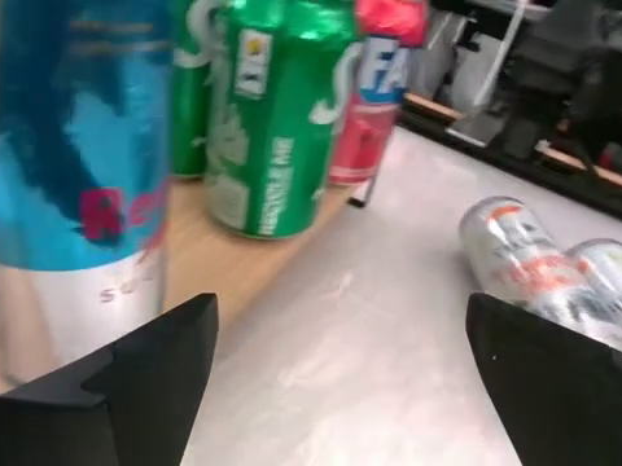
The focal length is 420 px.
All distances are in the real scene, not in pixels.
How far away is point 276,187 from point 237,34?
0.221 feet

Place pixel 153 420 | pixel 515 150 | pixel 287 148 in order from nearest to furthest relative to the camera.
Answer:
pixel 153 420 < pixel 287 148 < pixel 515 150

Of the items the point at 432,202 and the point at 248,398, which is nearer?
the point at 248,398

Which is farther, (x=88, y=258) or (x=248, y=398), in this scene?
(x=248, y=398)

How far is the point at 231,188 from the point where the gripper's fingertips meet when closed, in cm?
11.2

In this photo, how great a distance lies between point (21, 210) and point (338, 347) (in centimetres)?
18.8

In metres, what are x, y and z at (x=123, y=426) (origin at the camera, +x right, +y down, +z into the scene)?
(-0.028, 0.029, 0.062)

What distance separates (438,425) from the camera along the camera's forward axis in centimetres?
21.9

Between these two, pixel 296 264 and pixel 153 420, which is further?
pixel 296 264

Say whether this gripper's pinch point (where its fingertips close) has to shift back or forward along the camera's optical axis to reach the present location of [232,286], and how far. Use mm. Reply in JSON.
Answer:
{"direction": "forward", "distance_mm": 87}

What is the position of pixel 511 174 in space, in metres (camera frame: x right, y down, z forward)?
(0.239, -0.070, 0.505)

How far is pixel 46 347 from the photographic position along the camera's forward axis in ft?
0.368

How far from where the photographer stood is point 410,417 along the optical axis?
21.8 centimetres

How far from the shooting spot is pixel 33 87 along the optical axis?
7.5 centimetres

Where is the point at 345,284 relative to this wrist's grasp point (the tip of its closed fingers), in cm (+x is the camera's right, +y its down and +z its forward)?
(1.6, 1.5, 17.9)

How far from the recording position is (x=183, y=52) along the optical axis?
204 mm

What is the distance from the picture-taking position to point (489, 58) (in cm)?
93.3

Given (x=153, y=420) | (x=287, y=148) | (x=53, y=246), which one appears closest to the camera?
(x=153, y=420)

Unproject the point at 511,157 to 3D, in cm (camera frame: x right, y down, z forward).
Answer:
(24.0, -9.1, 50.8)

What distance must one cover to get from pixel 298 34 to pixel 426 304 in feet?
0.655

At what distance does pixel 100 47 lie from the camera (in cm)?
7.5

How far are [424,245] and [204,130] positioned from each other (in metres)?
0.203

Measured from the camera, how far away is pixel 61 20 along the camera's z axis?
0.071 m

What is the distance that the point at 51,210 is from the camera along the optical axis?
9.0 centimetres

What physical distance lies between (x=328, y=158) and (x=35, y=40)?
0.150 meters

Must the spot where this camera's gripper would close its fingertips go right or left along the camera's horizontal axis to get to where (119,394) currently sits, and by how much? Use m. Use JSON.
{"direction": "left", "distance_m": 0.036}

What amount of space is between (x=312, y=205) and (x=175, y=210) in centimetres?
7.7
